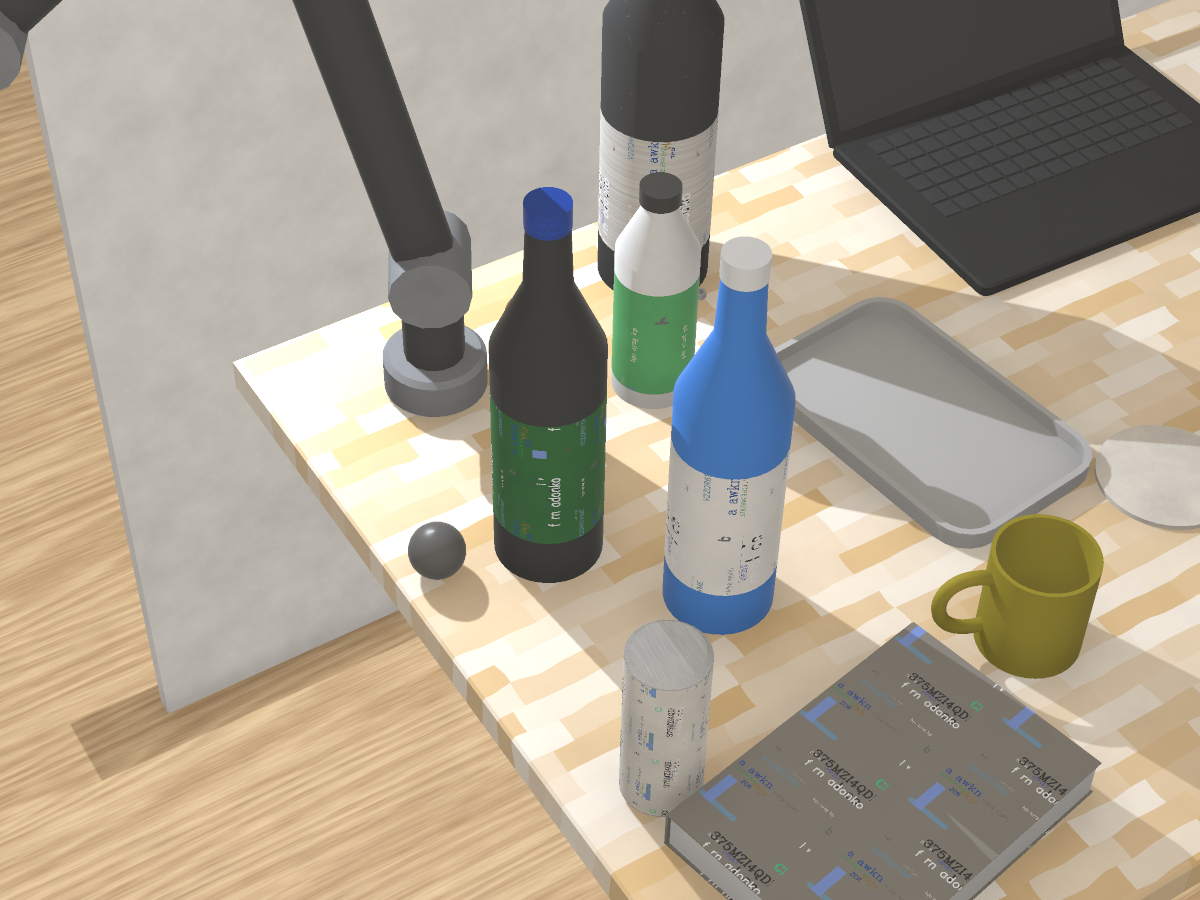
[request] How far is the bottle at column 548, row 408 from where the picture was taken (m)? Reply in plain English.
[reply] Somewhere near 1.34 meters.
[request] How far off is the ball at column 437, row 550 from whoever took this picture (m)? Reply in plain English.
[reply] The camera is 1.43 meters from the ball at column 437, row 550.
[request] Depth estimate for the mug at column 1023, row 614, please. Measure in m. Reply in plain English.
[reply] 1.36 meters from the camera.
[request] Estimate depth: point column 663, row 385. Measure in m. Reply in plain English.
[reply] About 1.56 meters.
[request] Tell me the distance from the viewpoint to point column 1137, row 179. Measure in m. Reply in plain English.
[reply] Close to 1.76 meters.
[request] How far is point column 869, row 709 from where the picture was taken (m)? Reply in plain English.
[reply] The camera is 1.34 meters from point column 869, row 709.
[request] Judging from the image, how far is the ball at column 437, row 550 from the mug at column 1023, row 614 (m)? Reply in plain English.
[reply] Straight line: 0.39 meters.
